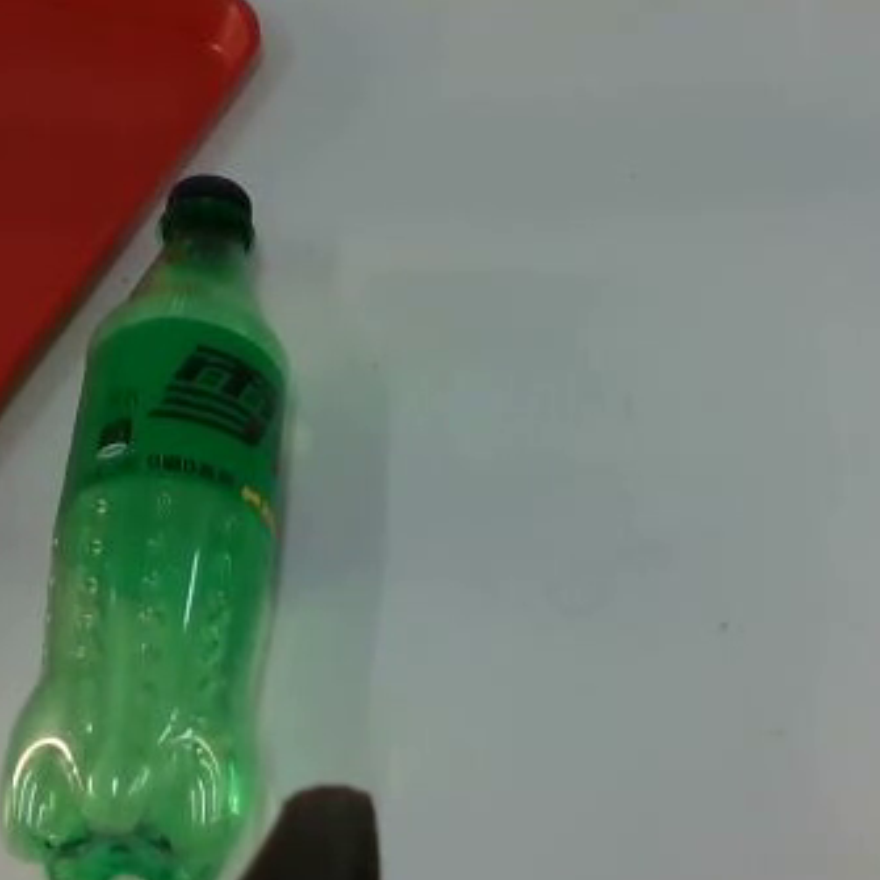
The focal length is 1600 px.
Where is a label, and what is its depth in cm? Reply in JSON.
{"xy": [182, 400], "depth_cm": 44.9}
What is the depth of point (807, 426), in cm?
50.9
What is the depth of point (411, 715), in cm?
44.8
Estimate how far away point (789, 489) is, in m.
0.493
